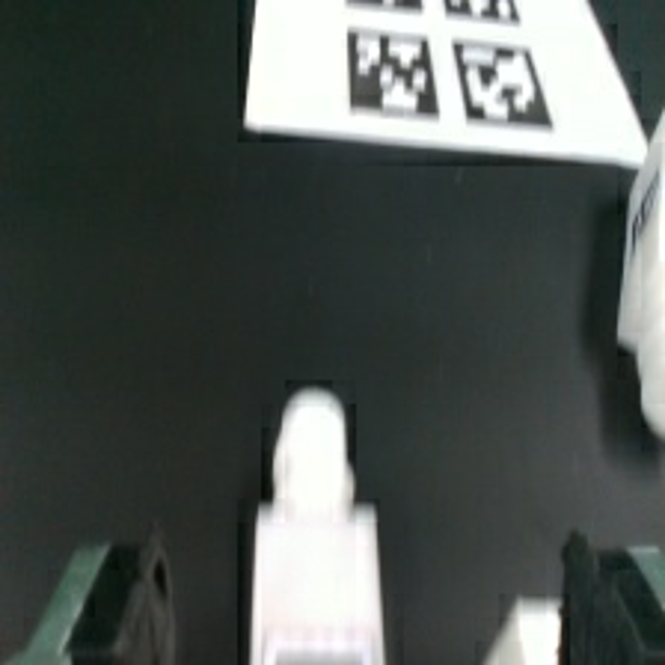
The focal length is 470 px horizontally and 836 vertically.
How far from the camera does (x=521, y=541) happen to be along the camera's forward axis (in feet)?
0.503

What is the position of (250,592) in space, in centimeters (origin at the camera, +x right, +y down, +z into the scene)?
(-2.6, 4.4, 13.9)

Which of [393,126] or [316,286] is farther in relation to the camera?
[393,126]

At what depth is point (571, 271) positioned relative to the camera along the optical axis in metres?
0.205

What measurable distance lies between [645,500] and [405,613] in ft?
0.298

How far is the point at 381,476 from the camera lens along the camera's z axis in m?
0.157

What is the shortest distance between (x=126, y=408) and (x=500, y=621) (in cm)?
12.7

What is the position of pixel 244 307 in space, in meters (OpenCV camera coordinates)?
(-0.036, -0.004, 0.180)

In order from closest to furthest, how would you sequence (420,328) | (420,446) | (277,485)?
(277,485), (420,446), (420,328)

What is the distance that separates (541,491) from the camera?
161mm

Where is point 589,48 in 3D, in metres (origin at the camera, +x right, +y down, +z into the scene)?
(0.150, -0.093, 0.279)

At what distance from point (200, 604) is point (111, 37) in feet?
0.592

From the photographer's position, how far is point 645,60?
0.281m

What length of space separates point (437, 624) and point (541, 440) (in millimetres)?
59

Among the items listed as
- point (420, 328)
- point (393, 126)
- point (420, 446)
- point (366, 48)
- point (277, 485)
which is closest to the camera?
point (277, 485)

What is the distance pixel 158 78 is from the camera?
23.0 cm

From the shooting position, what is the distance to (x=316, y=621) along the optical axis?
0.353 feet

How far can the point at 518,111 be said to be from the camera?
0.248 metres

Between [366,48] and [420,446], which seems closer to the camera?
[420,446]

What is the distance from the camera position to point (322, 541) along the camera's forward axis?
0.377 ft

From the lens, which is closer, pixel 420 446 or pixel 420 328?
pixel 420 446

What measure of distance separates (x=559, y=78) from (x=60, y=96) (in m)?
0.257

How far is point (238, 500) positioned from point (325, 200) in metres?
0.089
